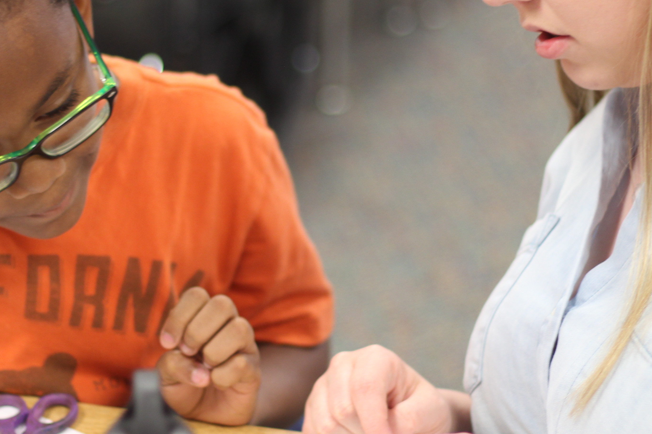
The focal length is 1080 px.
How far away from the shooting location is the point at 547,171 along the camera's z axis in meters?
1.08

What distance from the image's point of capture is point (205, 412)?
1010 mm

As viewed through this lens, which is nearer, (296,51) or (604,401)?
(604,401)

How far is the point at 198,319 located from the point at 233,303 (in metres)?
0.06

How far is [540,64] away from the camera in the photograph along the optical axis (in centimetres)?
312

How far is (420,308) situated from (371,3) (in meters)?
1.58

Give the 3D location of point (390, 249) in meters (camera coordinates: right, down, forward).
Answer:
(0.15, 0.07, 2.49)

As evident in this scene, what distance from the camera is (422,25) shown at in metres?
3.49

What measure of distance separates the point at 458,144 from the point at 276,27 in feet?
1.95

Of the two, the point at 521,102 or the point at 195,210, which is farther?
the point at 521,102

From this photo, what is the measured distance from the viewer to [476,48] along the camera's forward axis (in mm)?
3377

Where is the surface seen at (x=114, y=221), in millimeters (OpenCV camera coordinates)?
(-207, 4, 1063)

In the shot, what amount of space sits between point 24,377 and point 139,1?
8.05 ft

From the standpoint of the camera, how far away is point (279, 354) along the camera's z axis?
115cm

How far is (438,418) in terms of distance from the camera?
0.94 m

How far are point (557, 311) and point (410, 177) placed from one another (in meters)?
1.86

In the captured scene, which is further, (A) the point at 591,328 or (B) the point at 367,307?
(B) the point at 367,307

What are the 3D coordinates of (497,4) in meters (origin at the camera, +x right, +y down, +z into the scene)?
(0.14, -0.17, 0.86)

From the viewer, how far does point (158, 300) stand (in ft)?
3.54

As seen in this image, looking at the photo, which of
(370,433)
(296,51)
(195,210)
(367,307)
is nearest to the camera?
(370,433)

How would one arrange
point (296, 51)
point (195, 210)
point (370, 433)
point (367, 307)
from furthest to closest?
point (296, 51) > point (367, 307) > point (195, 210) > point (370, 433)

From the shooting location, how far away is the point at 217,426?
96 cm

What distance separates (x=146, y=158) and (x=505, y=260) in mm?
1507
